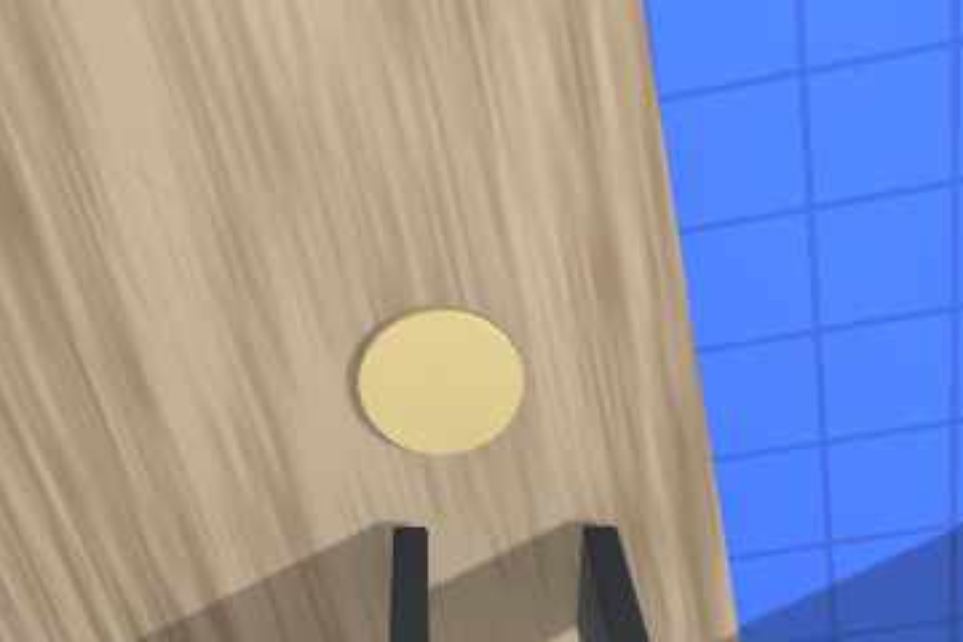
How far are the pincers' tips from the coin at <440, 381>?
The coin at <440, 381> sits 3.0 cm from the gripper's fingertips.
